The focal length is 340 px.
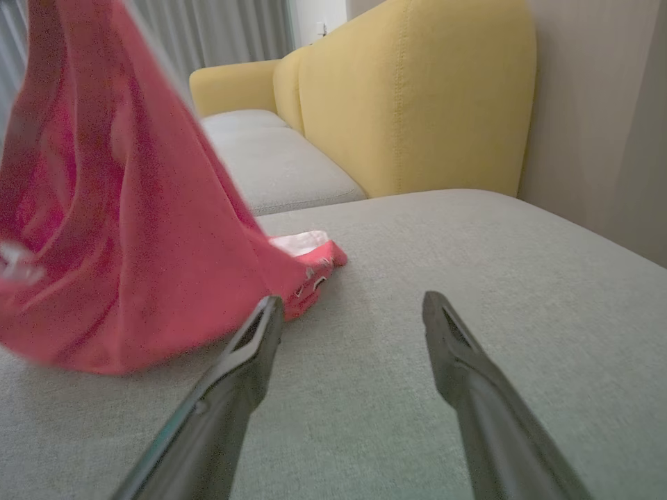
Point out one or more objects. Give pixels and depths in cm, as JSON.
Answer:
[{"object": "yellow backrest", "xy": [417, 90], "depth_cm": 61.2}, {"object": "garment", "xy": [131, 228], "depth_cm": 20.0}, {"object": "grey cushion", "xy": [423, 250], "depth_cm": 35.6}]

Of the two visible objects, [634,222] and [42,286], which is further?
[634,222]

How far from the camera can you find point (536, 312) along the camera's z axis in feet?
0.849

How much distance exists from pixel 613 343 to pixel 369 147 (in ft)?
1.984

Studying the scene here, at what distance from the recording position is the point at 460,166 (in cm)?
67.4

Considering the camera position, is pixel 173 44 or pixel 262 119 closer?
pixel 262 119

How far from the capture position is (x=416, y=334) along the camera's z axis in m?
0.248

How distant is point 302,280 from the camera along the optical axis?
0.251m

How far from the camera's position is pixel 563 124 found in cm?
62.6

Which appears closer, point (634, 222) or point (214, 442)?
point (214, 442)

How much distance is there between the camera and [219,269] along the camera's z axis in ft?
0.712

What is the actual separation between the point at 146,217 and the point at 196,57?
375.9cm

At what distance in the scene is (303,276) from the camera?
0.251m

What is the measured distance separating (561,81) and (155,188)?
714mm

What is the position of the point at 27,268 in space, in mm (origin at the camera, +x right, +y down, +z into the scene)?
(-188, 11, 213)

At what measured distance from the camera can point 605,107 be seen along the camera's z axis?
546 millimetres

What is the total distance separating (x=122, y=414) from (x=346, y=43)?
87.5 centimetres

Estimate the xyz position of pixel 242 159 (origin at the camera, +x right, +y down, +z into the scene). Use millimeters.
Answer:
(-249, -246, 970)
